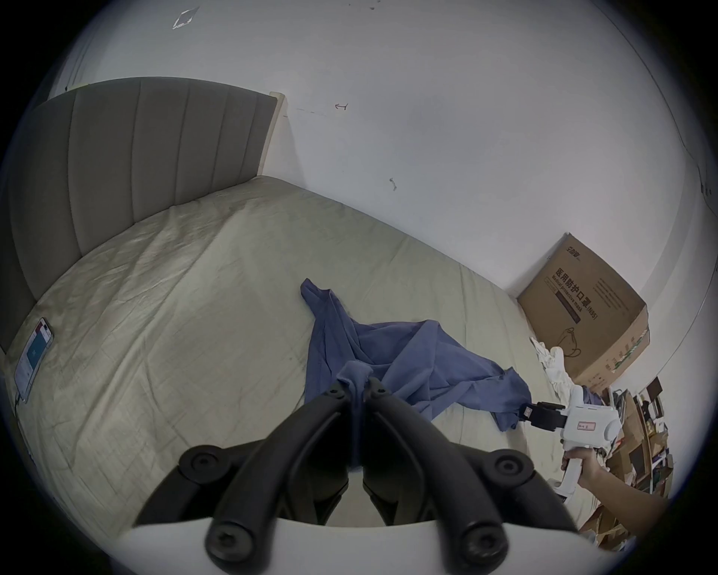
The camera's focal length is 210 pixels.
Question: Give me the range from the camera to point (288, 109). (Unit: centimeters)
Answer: 67.0

